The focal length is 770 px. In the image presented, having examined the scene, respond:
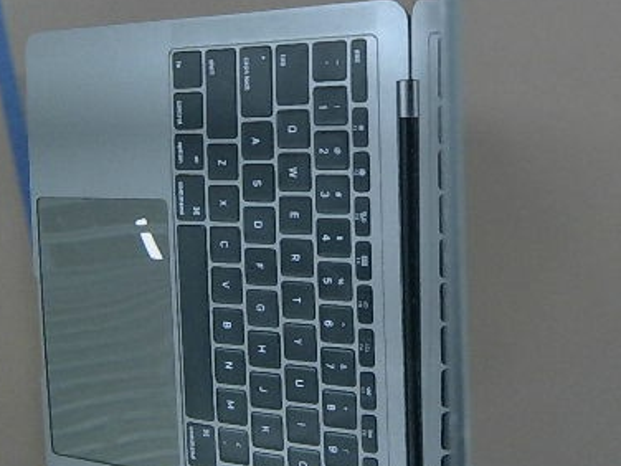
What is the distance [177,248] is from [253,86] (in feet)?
0.291

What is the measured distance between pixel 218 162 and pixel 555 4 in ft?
0.718

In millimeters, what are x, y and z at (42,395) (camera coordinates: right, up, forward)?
(-145, -88, 444)

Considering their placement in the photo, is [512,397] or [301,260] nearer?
[301,260]

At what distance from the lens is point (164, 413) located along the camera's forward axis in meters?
0.392

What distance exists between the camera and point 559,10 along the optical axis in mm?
422

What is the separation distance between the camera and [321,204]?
1.058 feet

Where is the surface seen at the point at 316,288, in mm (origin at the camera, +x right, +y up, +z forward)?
(3, -23, 330)

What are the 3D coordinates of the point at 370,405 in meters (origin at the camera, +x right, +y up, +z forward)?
(0.025, -0.072, 0.325)

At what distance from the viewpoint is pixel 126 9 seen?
425 millimetres

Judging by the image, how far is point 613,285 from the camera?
439 millimetres

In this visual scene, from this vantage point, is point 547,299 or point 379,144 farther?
point 547,299

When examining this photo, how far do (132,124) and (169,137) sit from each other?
1.01 inches

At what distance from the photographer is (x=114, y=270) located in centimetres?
40.1

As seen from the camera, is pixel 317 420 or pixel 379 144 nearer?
pixel 379 144

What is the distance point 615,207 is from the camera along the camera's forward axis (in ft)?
1.424

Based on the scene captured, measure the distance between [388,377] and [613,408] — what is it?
199 mm

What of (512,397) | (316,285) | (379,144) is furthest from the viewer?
(512,397)

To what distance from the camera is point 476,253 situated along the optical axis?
43.7 cm

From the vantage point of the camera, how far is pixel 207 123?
353mm

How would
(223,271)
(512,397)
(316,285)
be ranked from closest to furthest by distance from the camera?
(316,285) → (223,271) → (512,397)

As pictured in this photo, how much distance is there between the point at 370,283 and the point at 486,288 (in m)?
0.145

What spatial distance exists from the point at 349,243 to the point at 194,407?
12.2cm
